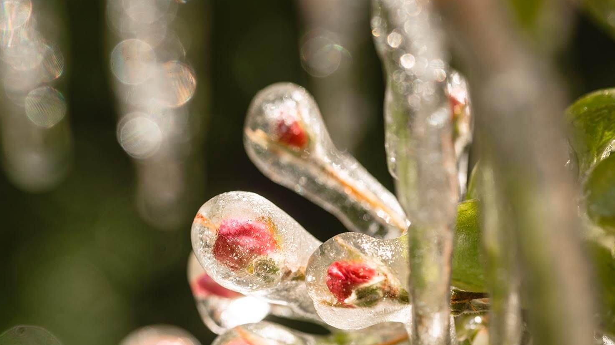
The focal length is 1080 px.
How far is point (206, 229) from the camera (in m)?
0.15
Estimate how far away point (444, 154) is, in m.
0.13
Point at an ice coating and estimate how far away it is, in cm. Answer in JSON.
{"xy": [316, 162], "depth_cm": 18.0}
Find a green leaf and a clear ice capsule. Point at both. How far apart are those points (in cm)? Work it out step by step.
Green leaf: pixel (467, 249), depth: about 14.9 cm
Clear ice capsule: pixel (369, 282), depth: about 14.7 cm
Gap in the image plane: about 1.4 cm
Depth gap = 14.9 - 14.7 = 0.2 cm
Total distance = sqrt(gap in the image plane^2 + depth gap^2) = sqrt(1.4^2 + 0.2^2) = 1.4 cm
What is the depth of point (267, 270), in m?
0.15
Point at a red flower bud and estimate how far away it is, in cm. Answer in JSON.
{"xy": [242, 242], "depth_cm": 14.9}
